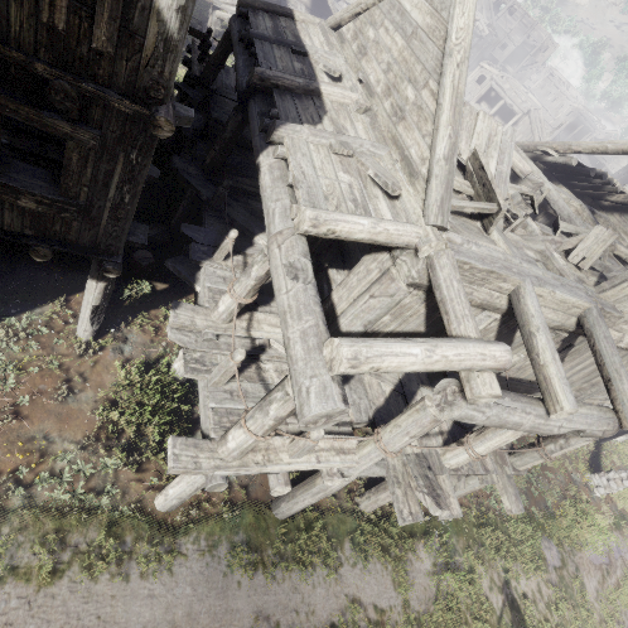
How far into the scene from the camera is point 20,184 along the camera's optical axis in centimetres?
500

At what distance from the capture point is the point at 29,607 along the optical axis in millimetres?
5638

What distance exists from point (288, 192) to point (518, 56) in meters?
73.5

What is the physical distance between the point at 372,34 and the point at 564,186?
1157 cm

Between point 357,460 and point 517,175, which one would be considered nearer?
point 357,460

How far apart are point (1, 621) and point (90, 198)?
5.94 m

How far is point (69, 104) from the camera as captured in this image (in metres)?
4.25

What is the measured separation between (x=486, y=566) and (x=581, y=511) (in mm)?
5634

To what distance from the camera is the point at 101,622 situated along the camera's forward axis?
235 inches

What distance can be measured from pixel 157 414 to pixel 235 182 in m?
5.73

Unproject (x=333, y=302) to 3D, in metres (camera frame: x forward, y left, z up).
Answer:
(8.17, -0.37, 0.25)

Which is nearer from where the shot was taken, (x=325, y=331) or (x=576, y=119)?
(x=325, y=331)

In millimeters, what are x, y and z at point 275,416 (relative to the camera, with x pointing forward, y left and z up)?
(5212, 508, -1317)

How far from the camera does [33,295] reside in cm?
814

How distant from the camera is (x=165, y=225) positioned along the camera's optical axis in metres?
10.8

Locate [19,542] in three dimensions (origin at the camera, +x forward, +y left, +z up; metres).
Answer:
(5.98, 4.47, -3.46)

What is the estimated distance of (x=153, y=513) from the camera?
287 inches

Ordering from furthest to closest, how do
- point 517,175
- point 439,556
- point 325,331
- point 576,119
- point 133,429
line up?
point 576,119, point 517,175, point 439,556, point 133,429, point 325,331

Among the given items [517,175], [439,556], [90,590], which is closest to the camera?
[90,590]

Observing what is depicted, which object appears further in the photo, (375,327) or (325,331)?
(375,327)

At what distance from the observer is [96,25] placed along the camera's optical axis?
3.74 metres

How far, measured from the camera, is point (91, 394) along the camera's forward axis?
7755 mm

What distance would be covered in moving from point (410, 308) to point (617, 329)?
5982mm
